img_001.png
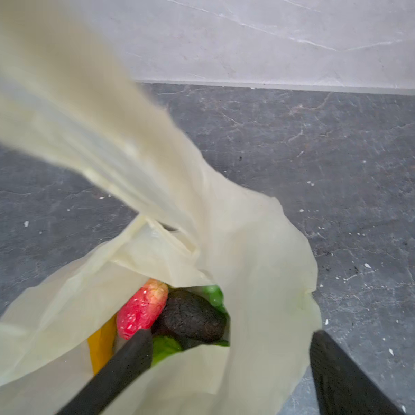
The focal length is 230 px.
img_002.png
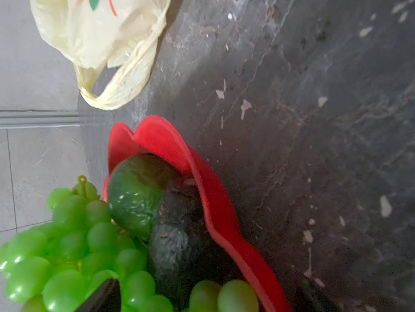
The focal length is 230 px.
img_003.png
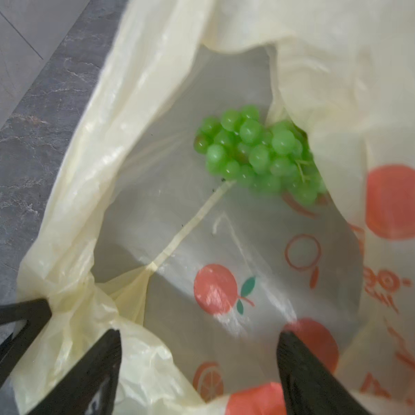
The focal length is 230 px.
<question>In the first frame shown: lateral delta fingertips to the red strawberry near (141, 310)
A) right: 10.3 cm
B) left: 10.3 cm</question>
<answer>B</answer>
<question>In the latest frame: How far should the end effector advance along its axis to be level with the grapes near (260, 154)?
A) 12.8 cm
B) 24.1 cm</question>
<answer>A</answer>
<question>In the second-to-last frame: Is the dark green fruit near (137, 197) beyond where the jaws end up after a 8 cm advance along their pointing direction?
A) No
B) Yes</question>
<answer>A</answer>
